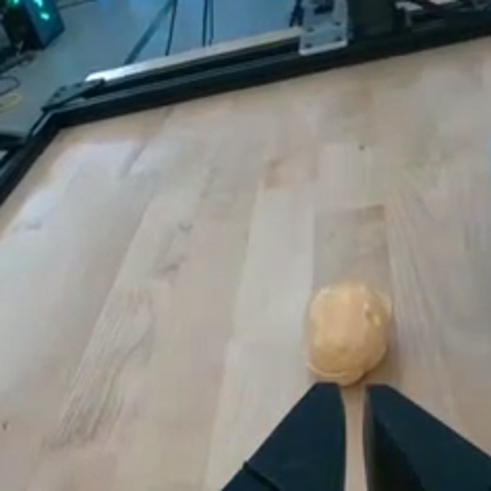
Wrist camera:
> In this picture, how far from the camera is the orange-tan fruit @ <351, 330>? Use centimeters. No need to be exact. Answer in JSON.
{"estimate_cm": 32}
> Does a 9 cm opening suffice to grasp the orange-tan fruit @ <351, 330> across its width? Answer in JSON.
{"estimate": true}
